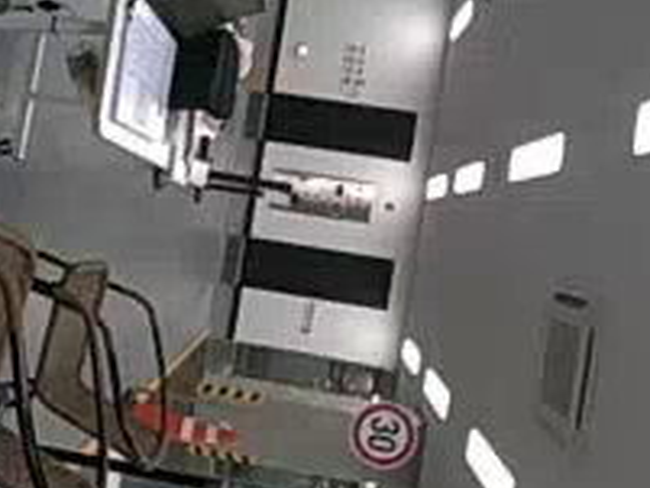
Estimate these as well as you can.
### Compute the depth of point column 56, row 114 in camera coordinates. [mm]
2781 millimeters.

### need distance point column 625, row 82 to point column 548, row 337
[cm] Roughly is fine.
165 centimeters.

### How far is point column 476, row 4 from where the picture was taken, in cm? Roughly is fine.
849 centimeters.

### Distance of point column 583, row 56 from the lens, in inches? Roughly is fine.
191 inches.

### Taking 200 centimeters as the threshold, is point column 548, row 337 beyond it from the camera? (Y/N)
Y.

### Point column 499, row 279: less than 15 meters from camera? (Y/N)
Y.

